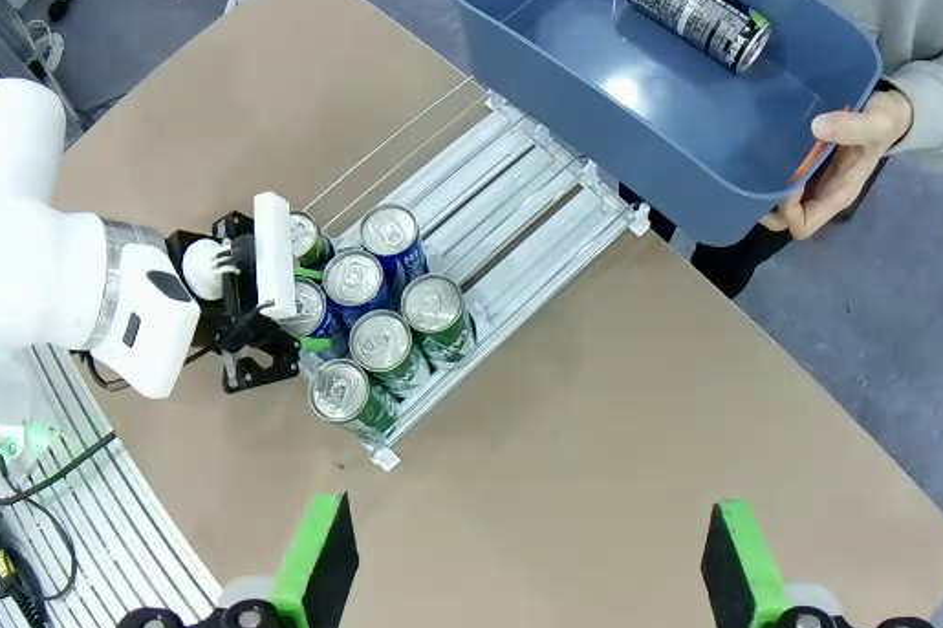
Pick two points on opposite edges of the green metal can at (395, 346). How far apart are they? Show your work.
Physical size ≈ 4.7 cm
Opposite edges: (370, 373), (411, 331)
Apparent size = √((411 − 370)² + (373 − 331)²) = 59 px
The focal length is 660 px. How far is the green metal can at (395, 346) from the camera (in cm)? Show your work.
Distance = focal length × physical size / apparent size = 660 × 4.7 / 59 = 52.6 cm
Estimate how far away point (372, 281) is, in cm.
54.5
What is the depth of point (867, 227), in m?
1.672
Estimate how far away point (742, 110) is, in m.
0.511
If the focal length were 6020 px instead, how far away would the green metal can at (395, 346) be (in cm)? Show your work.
Distance = focal length × physical size / apparent size = 6020 × 4.7 / 59 = 479.6 cm
